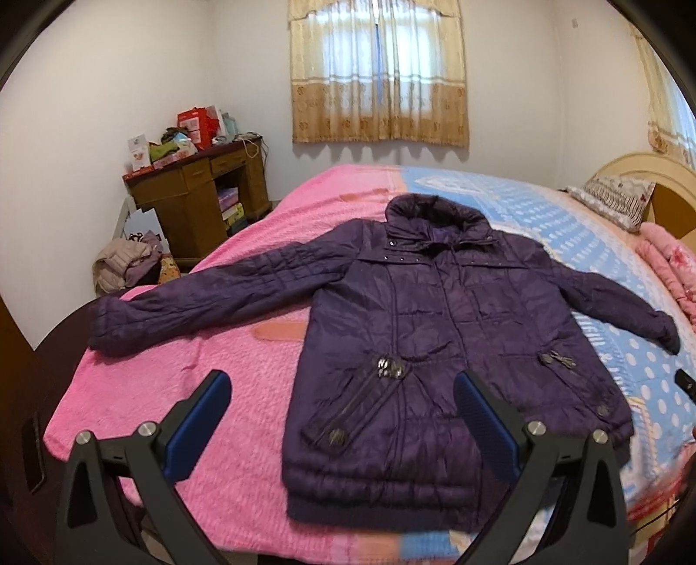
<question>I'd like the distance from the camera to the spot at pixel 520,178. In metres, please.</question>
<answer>Approx. 1.784 m.</answer>
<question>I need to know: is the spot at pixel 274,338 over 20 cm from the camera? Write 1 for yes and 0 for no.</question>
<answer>1</answer>
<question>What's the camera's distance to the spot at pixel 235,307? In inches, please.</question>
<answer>Approx. 13.9 in.</answer>
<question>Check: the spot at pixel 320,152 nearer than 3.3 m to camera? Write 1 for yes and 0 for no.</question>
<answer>1</answer>
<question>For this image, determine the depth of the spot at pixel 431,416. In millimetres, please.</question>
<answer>Approx. 223 mm.</answer>
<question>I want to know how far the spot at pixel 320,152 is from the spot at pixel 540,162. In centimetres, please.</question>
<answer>Approx. 196.0 cm.</answer>
